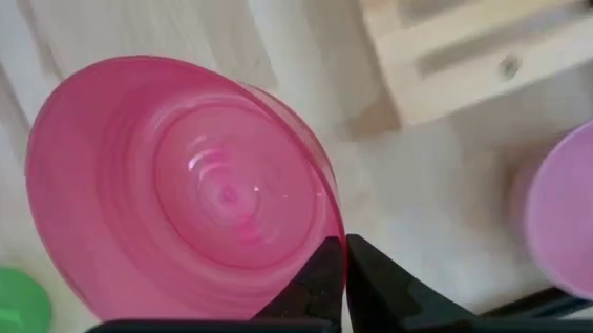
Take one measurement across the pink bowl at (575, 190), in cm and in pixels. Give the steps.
Real size ~ 14.4 cm
Opposite edges: (575, 130), (575, 294)
Apparent size = 294 - 130 = 164 px
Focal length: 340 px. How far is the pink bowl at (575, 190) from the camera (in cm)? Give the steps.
Distance = focal length * real size / apparent size = 340 * 14.4 / 164 = 29.9 cm
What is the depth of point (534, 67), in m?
0.153
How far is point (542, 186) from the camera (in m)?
0.319
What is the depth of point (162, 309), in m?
0.135
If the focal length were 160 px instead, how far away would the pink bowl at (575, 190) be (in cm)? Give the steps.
Distance = focal length * real size / apparent size = 160 * 14.4 / 164 = 14.0 cm
